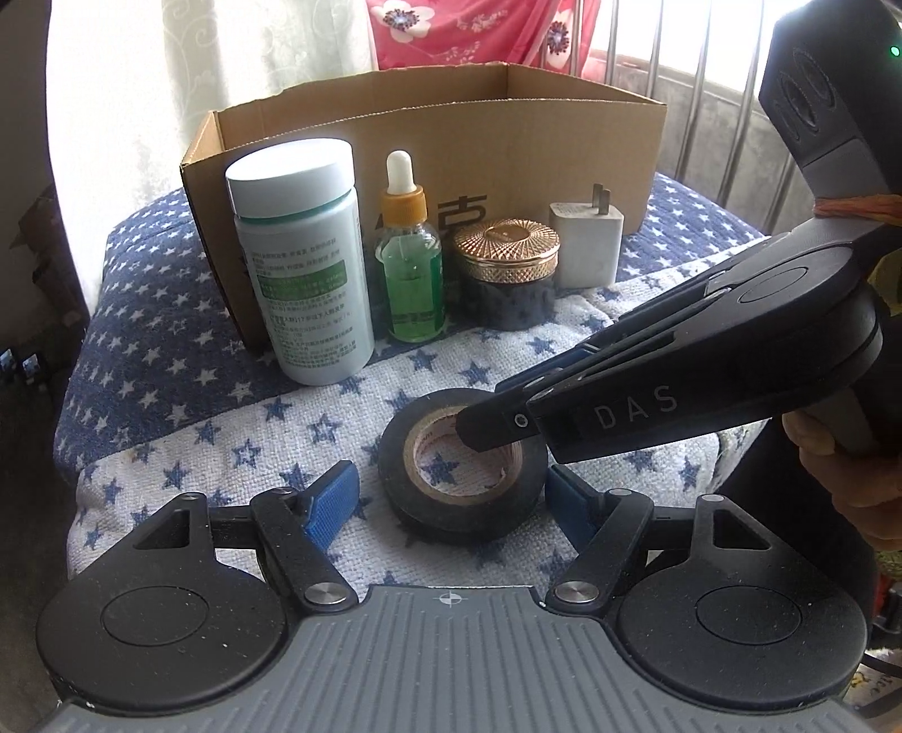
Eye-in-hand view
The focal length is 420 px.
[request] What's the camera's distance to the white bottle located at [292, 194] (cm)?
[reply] 12.8 cm
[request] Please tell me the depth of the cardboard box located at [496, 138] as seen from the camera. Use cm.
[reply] 19.6 cm
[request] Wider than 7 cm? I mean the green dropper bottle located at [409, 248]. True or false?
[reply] False
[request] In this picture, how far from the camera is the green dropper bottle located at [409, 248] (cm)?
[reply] 18.5 cm
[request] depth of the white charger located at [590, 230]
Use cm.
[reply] 22.2 cm
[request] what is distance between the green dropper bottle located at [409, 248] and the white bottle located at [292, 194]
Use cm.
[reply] 6.7 cm
